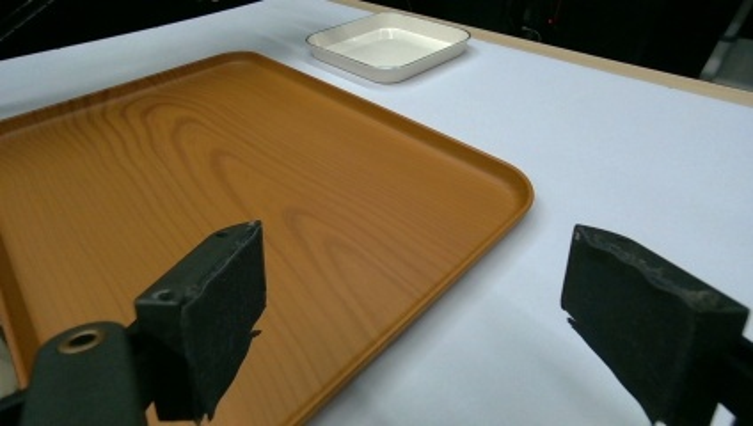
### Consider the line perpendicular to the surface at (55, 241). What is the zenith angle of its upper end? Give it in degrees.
1

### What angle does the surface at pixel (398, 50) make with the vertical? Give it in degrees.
90

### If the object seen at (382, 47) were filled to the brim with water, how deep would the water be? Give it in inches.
0.6

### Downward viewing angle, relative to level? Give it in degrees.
44

